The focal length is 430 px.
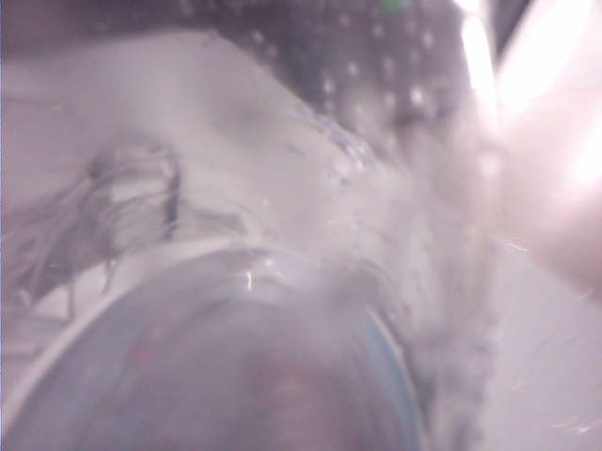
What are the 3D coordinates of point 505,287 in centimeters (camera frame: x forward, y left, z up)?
(31.2, -14.4, -4.6)

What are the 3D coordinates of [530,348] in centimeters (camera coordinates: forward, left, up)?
(27.9, -14.5, -8.0)

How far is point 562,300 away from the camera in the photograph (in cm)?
31.3

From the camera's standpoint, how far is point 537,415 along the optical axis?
0.811 ft

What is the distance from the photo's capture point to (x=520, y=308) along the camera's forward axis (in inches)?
11.81

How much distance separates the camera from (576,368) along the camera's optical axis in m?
0.275

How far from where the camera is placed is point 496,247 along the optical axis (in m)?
0.339

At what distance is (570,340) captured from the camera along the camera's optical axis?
29.0cm

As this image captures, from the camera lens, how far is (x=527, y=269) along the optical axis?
0.328 meters

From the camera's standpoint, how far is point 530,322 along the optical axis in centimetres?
29.3

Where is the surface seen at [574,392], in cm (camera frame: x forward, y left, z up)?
(26.2, -16.4, -10.3)

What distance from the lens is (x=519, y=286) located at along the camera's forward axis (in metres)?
0.315
